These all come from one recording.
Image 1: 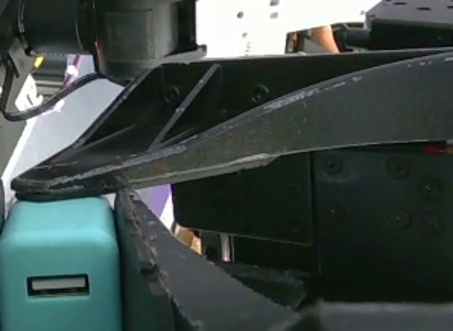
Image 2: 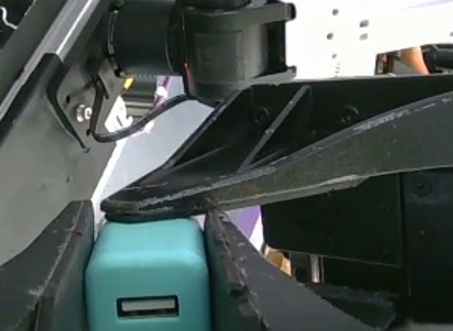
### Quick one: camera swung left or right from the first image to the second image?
left

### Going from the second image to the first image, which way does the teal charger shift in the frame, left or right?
left

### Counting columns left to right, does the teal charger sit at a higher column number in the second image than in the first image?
yes

